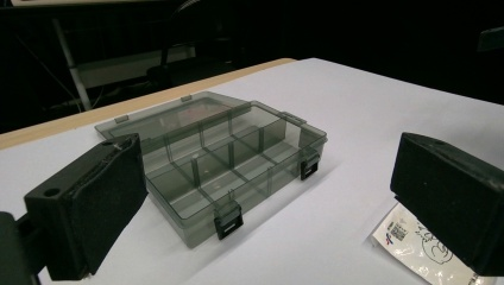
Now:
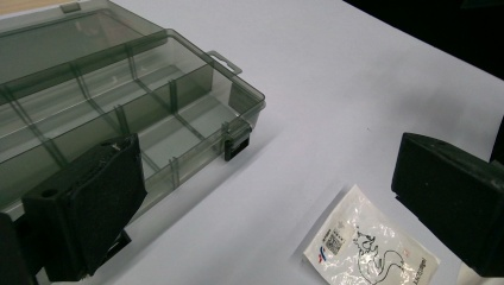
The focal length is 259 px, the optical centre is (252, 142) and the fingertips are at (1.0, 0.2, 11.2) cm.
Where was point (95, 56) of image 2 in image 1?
[211, 118]
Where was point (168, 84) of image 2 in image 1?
[256, 131]
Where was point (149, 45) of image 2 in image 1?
[240, 112]
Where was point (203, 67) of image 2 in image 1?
[279, 120]
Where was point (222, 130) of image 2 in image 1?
[299, 153]
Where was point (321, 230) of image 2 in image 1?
[384, 222]
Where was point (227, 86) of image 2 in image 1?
[297, 133]
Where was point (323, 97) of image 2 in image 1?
[374, 138]
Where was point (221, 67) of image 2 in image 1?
[291, 120]
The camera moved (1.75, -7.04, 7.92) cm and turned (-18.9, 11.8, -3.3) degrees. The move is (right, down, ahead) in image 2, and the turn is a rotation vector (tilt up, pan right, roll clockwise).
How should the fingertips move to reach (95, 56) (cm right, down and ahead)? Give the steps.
Match in image 1: (211, 118)
Lens distortion: small
Corrected for the turn = (211, 118) rotated by (18.9, -11.8, 3.3) degrees = (151, 16)
Shift in x = 151 - 95 = 56 px
Pixels from centre = 151 - 252 = -101 px
Depth = (focal length × move right - pixels from centre × move ahead) / shift = (259 × 1.75 - (-101) × 7.92) / 56 = (453.25 - (-799.92)) / 56 = 1253.17 / 56 = 22.4 cm
Right of the camera = (x - centre x) × depth / focal length = (95 - 252) × 22.4 / 259 = -13.6 cm
Down from the camera = (y - centre y) × depth / focal length = (56 - 142) × 22.4 / 259 = -7.4 cm
Offset = (right, down, depth) - fingertips = (-13.6, -7.4, 22.4) - (1.0, 0.2, 11.2) = (-14.6, -7.6, 11.2) cm
Would the fingertips close on that exact spot? no
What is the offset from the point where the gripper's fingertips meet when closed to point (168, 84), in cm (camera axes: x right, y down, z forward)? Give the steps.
Match in image 1: (256, 131)
Lens distortion: small
Corrected for the turn = (256, 131) rotated by (18.9, -11.8, 3.3) degrees = (203, 38)
Shift in y = 38 - 84 = -46 px
Pixels from centre = 38 - 142 = -104 px
Depth = (focal length × move down - pixels from centre × move ahead) / shift = (259 × (-7.04) - (-104) × 7.92) / (-46) = (-1823.36 - (-823.68)) / (-46) = -999.68 / (-46) = 21.7 cm
Right of the camera = (x - centre x) × depth / focal length = (168 - 252) × 21.7 / 259 = -7.0 cm
Down from the camera = (y - centre y) × depth / focal length = (84 - 142) × 21.7 / 259 = -4.9 cm
Offset = (right, down, depth) - fingertips = (-7.0, -4.9, 21.7) - (1.0, 0.2, 11.2) = (-8.0, -5.1, 10.5) cm
Would the fingertips close on that exact spot? no
